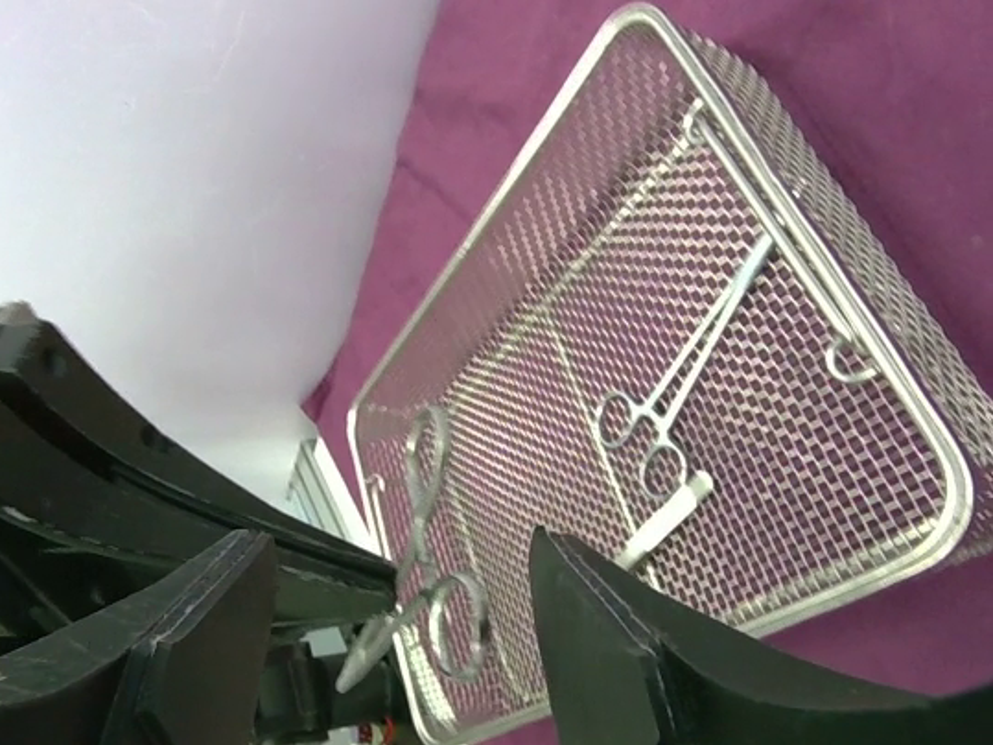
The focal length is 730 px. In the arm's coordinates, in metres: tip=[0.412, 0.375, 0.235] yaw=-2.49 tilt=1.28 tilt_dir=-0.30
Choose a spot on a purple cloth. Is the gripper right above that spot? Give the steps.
Purple cloth: pixel (888, 87)
Spot straight below the gripper: (942, 503)
Offset right in the image: about -0.016 m
Offset up in the image: about 0.156 m
Image right, in the arm's axes = (cos(yaw), sin(yaw)) = (cos(-2.49), sin(-2.49)) = (-0.795, -0.606)
Image up, in the arm's axes = (-sin(yaw), cos(yaw)) = (0.606, -0.795)
Move = offset right * image right + offset up * image up = -0.016 * (-0.795, -0.606) + 0.156 * (0.606, -0.795) = (0.107, -0.114) m
Target = tip + move = (0.412, 0.375) + (0.107, -0.114) = (0.519, 0.261) m
Length of the move = sqrt(0.107^2 + (-0.114)^2) = 0.156 m
Lined up (within 0.02 m)? 0.156 >= 0.02, so no
